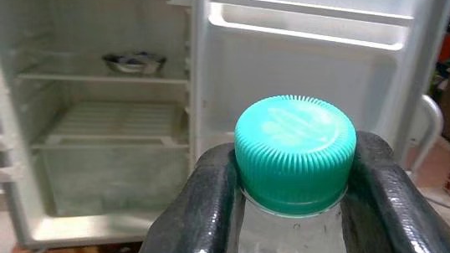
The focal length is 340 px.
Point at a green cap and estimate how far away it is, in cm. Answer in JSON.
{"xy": [294, 141], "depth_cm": 7.7}
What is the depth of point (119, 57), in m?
0.853
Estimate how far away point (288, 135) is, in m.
0.079
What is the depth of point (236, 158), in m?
0.086
